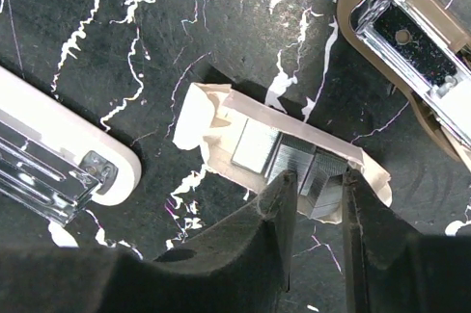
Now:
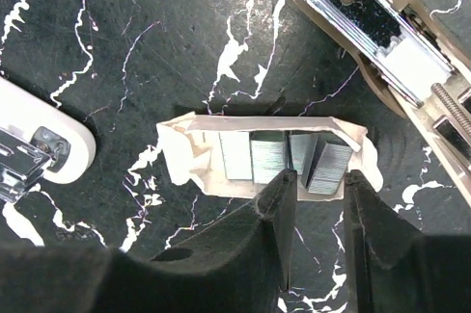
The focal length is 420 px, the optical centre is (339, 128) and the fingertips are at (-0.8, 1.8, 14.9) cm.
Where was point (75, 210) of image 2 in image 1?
[117, 229]
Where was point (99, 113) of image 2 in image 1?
[146, 138]
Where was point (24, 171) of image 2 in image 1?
[75, 197]
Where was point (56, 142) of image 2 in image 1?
[104, 165]
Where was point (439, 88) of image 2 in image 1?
out of view
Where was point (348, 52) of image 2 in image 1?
[400, 89]
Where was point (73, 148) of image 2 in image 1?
[120, 172]
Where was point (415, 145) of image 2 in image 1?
[462, 183]
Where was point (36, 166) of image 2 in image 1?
[85, 191]
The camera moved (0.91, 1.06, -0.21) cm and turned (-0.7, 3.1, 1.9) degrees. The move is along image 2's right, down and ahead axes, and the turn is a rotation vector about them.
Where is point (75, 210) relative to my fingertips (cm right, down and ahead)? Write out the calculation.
Match in image 1: (117, 229)
Lens distortion: small
Corrected for the turn = (117, 229) rotated by (0.7, -3.1, -1.9) degrees = (91, 234)
Parallax in y = 234 − 210 = 24 px
Pixels from centre = 234 − 128 = 106 px
Depth = (focal length × move down − pixels from centre × move ahead) / parallax = (420 × 1.06 − 106 × (-0.21)) / 24 = (445.2 − (-22.26)) / 24 = 467.46 / 24 = 19.5 cm
Right of the camera ≈ -12.4 cm
Down from the camera ≈ 3.9 cm
From the fingertips = (right, down, depth) − fingertips = (-12.4, 3.9, 19.5) − (-0.8, 1.8, 14.9) = (-11.6, 2.1, 4.6) cm
Between the fingers? no
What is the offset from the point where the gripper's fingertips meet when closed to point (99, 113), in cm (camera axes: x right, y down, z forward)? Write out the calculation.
Match in image 1: (146, 138)
Lens distortion: small
Corrected for the turn = (146, 138) rotated by (0.7, -3.1, -1.9) degrees = (118, 140)
Parallax in y = 140 − 113 = 27 px
Pixels from centre = 140 − 128 = 12 px
Depth = (focal length × move down − pixels from centre × move ahead) / parallax = (420 × 1.06 − 12 × (-0.21)) / 27 = (445.2 − (-2.52)) / 27 = 447.72 / 27 = 16.6 cm
Right of the camera = (x − centre x) × depth / focal length = (99 − 339) × 16.6 / 420 = -9.5 cm
Down from the camera = (y − centre y) × depth / focal length = (113 − 128) × 16.6 / 420 = -0.6 cm
From the fingertips = (right, down, depth) − fingertips = (-9.5, -0.6, 16.6) − (-0.8, 1.8, 14.9) = (-8.7, -2.4, 1.7) cm
Between the fingers? no
